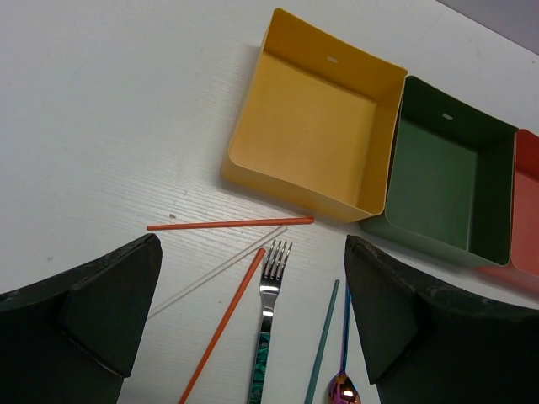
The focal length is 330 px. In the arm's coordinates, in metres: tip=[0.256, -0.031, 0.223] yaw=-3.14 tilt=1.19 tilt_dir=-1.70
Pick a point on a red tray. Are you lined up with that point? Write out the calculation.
Red tray: at (520, 273)
Spot straight below the gripper: (193, 274)
Gap right in the image: about 0.400 m
Gap up in the image: about 0.009 m
Image right, in the arm's axes = (cos(yaw), sin(yaw)) = (cos(-3.14), sin(-3.14)) = (-1.000, -0.002)
Image up, in the arm's axes = (-sin(yaw), cos(yaw)) = (0.002, -1.000)
Move = gap right * image right + gap up * image up = 0.400 * (-1.000, -0.002) + 0.009 * (0.002, -1.000) = (-0.400, -0.010) m
Target = tip + move = (0.256, -0.031) + (-0.400, -0.010) = (-0.144, -0.041) m
Distance to move = sqrt((-0.400)^2 + (-0.010)^2) = 0.400 m
Lined up (within 0.02 m)? 0.400 >= 0.02, so no
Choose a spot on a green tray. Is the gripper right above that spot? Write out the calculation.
Green tray: at (450, 193)
Spot straight below the gripper: (193, 274)
Gap right in the image: about 0.353 m
Gap up in the image: about 0.124 m
Image right, in the arm's axes = (cos(yaw), sin(yaw)) = (cos(-3.14), sin(-3.14)) = (-1.000, -0.002)
Image up, in the arm's axes = (-sin(yaw), cos(yaw)) = (0.002, -1.000)
Move = gap right * image right + gap up * image up = 0.353 * (-1.000, -0.002) + 0.124 * (0.002, -1.000) = (-0.353, -0.125) m
Target = tip + move = (0.256, -0.031) + (-0.353, -0.125) = (-0.097, -0.156) m
Distance to move = sqrt((-0.353)^2 + (-0.125)^2) = 0.374 m
Lined up (within 0.02 m)? 0.374 >= 0.02, so no
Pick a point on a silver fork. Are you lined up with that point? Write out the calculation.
Silver fork: at (278, 254)
Spot straight below the gripper: (193, 274)
Gap right in the image: about 0.093 m
Gap up in the image: about 0.025 m
Image right, in the arm's axes = (cos(yaw), sin(yaw)) = (cos(-3.14), sin(-3.14)) = (-1.000, -0.002)
Image up, in the arm's axes = (-sin(yaw), cos(yaw)) = (0.002, -1.000)
Move = gap right * image right + gap up * image up = 0.093 * (-1.000, -0.002) + 0.025 * (0.002, -1.000) = (-0.093, -0.025) m
Target = tip + move = (0.256, -0.031) + (-0.093, -0.025) = (0.163, -0.056) m
Distance to move = sqrt((-0.093)^2 + (-0.025)^2) = 0.096 m
Lined up (within 0.02 m)? 0.096 >= 0.02, so no
